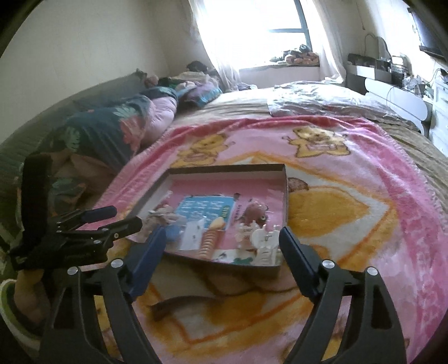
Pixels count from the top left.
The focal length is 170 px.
Compute the depth of pixel (318, 83) in camera coordinates. Use millimeters. Tell me briefly.
Depth: 1261 millimeters.
Find the difference in distance from the camera, pixel (317, 104) versus the orange spiral clip at (210, 241). Use millimeters. Tell me briefly.
Looks like 410 millimeters.
If you measured straight from the brown hair clip at (255, 213) to the orange spiral clip at (210, 241) with a ruler, what would you get (millimeters)? Tell me briefly.
Estimated: 84 millimeters.
Between pixel (322, 59) and the brown hair clip at (255, 213), which is further from where the shot was taken? Tell me briefly.
Pixel (322, 59) is farther.
